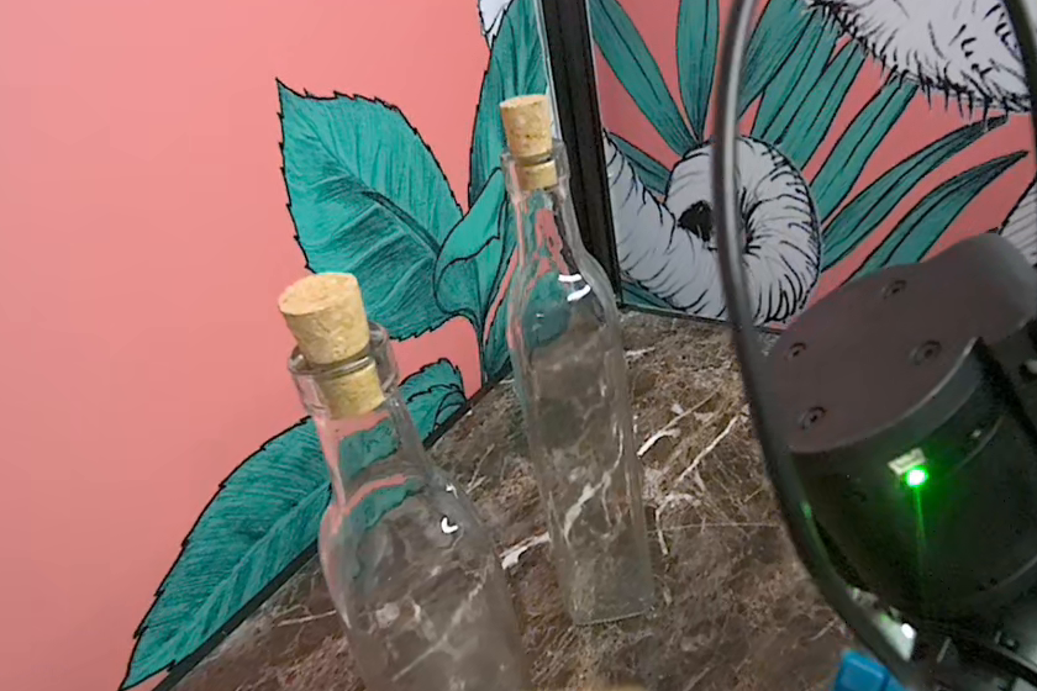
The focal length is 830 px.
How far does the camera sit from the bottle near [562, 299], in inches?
15.3 inches from the camera.
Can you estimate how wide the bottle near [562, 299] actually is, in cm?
My estimate is 5.3 centimeters.
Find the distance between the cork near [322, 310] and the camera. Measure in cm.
I'd estimate 22.5 centimeters.
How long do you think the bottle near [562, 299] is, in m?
Around 0.271 meters, longest side.
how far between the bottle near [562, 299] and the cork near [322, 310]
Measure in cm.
Estimated: 17.4 centimeters.
